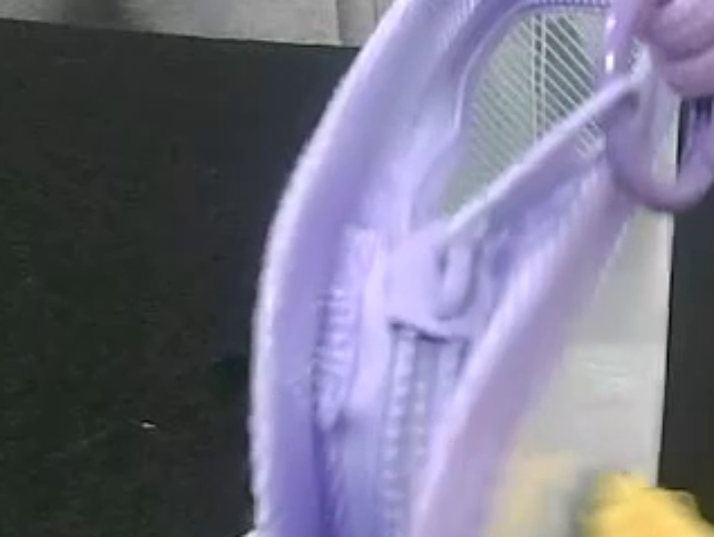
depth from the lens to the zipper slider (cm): 10.3
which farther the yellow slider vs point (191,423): Not in the image
